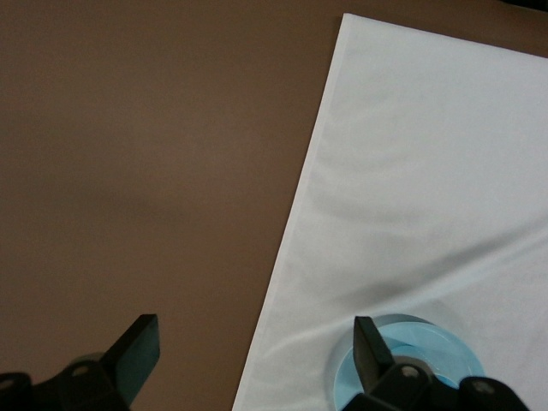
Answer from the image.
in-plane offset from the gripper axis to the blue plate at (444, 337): right 8.7 inches, down 4.8 inches
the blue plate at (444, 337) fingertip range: 13.7 inches
